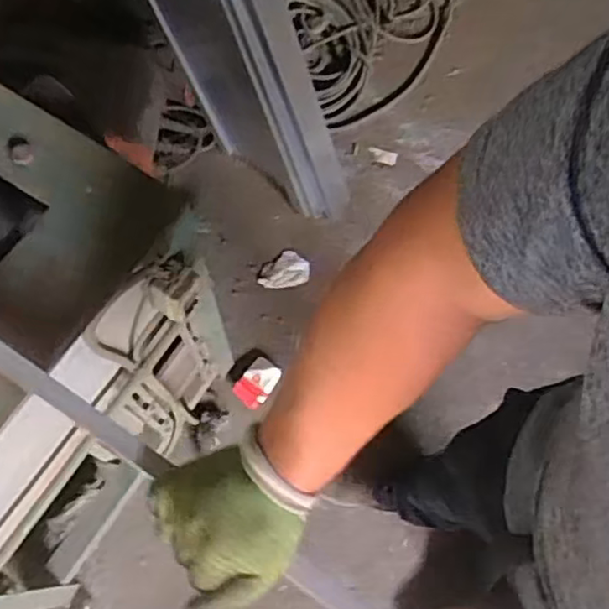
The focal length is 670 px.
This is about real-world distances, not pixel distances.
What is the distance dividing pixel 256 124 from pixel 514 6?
0.81m

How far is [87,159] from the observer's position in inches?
31.41

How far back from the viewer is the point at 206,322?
3.732ft

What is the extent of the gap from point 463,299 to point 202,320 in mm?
769

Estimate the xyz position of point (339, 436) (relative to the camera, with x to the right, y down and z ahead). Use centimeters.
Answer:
(2.6, 10.0, 51.5)

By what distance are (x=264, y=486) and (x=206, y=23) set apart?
1196 mm

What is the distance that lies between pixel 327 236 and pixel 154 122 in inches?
19.65

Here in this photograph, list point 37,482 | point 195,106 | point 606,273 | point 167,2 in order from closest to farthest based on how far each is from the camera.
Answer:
point 606,273 → point 37,482 → point 167,2 → point 195,106

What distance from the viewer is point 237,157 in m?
1.62

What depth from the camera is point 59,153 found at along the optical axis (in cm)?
78.3

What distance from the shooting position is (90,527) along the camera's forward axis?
4.194ft

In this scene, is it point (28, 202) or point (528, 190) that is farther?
point (28, 202)

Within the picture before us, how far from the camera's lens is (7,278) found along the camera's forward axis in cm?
75.9

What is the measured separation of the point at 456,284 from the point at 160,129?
4.382 feet

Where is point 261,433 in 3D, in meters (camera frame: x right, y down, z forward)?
(-0.038, 0.111, 0.584)

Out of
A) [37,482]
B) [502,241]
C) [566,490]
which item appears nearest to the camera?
[502,241]

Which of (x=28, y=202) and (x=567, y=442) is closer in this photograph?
(x=567, y=442)

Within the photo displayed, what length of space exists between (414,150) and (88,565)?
1.18 meters

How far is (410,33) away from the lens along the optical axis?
5.787 feet

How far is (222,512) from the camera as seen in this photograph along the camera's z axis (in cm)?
54.3

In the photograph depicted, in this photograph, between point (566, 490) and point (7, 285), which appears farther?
point (7, 285)

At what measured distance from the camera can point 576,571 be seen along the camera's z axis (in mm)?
447

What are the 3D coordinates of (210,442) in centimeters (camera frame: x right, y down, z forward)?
(-18.9, 27.6, 135.5)
